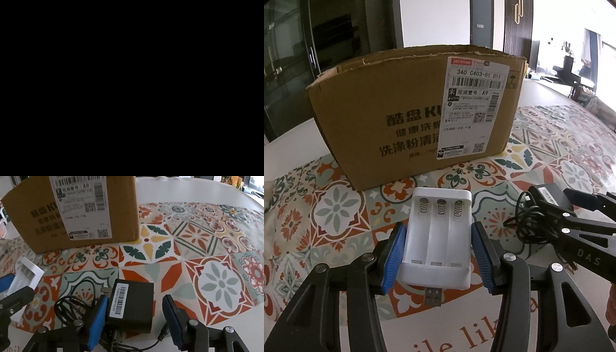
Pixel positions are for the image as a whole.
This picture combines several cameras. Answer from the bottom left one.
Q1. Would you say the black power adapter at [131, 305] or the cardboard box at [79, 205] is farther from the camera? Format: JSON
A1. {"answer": "cardboard box"}

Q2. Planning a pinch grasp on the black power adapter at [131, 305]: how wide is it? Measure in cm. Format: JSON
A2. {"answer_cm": 4.1}

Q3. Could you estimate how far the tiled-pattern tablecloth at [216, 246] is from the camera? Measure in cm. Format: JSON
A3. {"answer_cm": 18.8}

